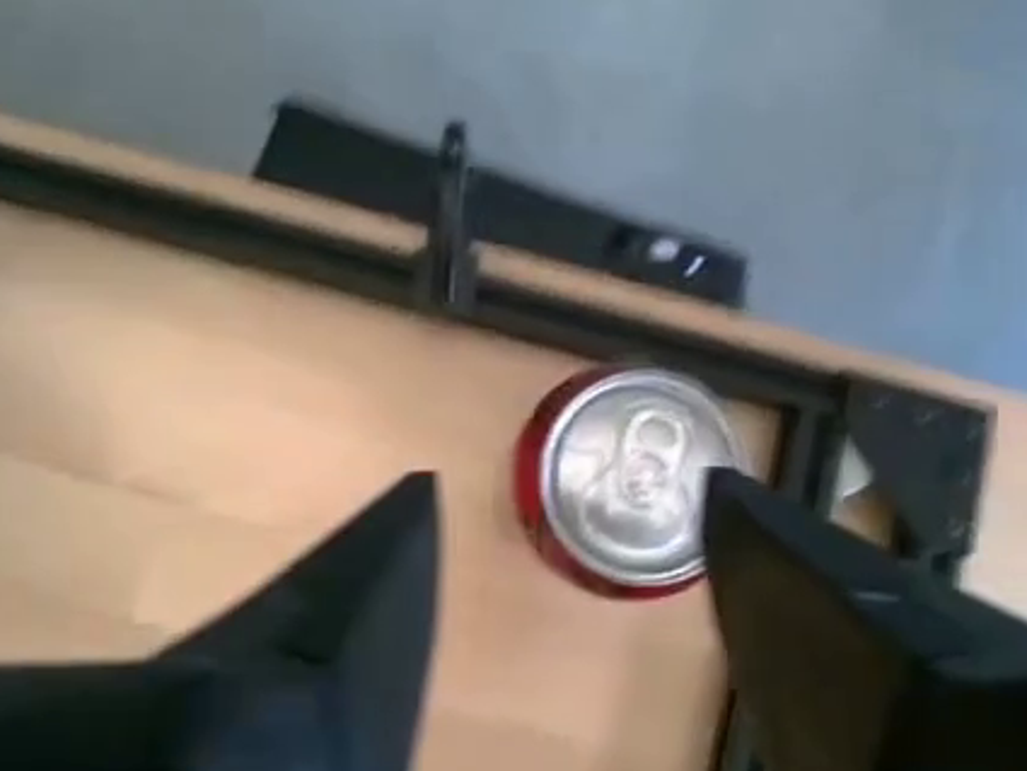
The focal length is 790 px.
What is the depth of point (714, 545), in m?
0.103
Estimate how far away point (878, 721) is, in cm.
6.8
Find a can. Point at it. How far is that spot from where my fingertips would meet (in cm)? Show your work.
Where the fingertips would meet: pixel (573, 525), depth ≈ 10.9 cm
Can: pixel (627, 433), depth ≈ 20.5 cm
Ahead = object depth − fingertip depth = 20.5 − 10.9 = 9.6 cm
Right of the fingertips ≈ 2.3 cm
Down from the fingertips ≈ -0.8 cm
Straight-line distance = √(ahead² + right² + down²) = √(9.6² + 2.3² + (-0.8)²) = 9.9 cm
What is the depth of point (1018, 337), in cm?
123.7
